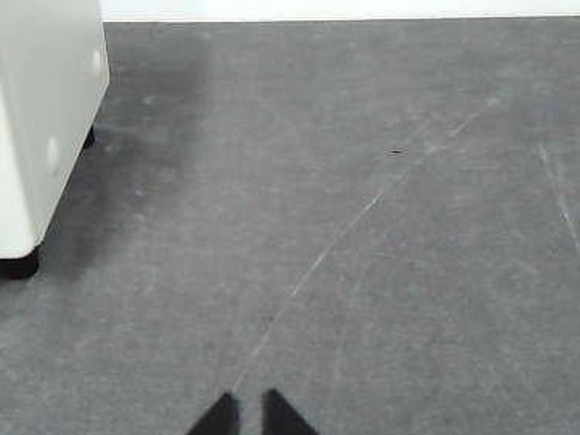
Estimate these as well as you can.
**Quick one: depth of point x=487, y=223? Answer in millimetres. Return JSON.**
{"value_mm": 393}

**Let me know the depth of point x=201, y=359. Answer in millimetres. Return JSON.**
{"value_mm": 293}

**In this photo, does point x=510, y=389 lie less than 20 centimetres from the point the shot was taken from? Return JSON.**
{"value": false}

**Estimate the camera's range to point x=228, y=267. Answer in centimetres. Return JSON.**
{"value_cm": 35}

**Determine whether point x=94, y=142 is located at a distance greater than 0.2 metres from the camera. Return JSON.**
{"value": true}

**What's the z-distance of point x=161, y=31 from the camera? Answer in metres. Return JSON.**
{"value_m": 0.66}

